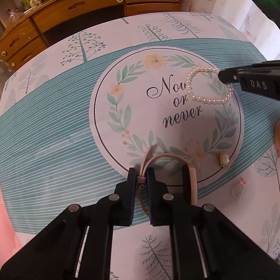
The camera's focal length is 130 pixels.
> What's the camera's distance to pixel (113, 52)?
The camera is 17.1cm from pixel (113, 52).
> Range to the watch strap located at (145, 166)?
I'd estimate 12.8cm.
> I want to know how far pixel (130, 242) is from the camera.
I'd say 11.4cm.
